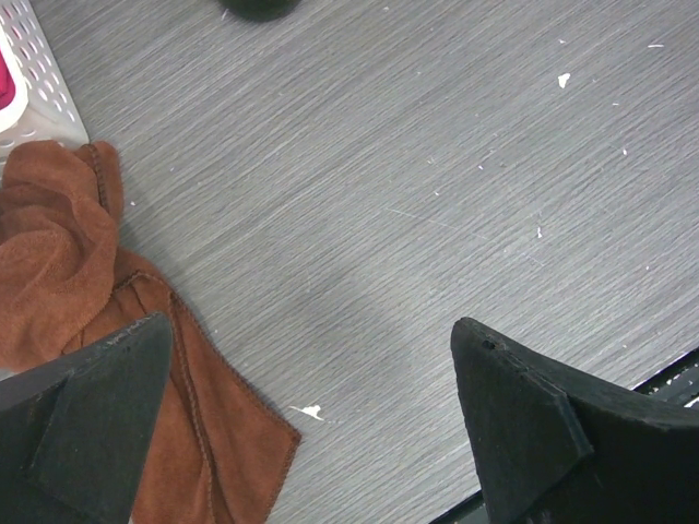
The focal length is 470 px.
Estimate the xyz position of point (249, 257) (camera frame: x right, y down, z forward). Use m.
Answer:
(-0.068, -0.003, 0.318)

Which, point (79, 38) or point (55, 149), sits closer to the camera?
point (55, 149)

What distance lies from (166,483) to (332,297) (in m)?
0.16

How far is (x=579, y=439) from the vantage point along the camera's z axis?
0.248 feet

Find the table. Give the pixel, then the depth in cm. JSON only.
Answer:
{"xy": [308, 333], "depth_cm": 31.3}

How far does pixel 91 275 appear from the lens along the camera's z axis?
0.26 meters

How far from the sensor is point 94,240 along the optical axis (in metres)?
0.27

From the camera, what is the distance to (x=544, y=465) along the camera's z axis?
0.287 feet

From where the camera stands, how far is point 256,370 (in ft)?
1.02

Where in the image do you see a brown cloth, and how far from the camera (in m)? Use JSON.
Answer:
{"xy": [19, 262], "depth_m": 0.247}

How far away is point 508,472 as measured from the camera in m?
0.10

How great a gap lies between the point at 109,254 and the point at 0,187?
11.0 centimetres

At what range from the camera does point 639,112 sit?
1.071 feet

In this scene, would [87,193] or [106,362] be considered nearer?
[106,362]

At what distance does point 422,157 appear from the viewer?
0.32m

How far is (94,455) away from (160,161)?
0.27 m

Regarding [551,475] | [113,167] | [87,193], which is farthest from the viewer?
[113,167]

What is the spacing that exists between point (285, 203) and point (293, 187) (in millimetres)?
12

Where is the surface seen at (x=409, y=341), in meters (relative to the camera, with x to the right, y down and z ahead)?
(0.038, 0.052, 0.313)
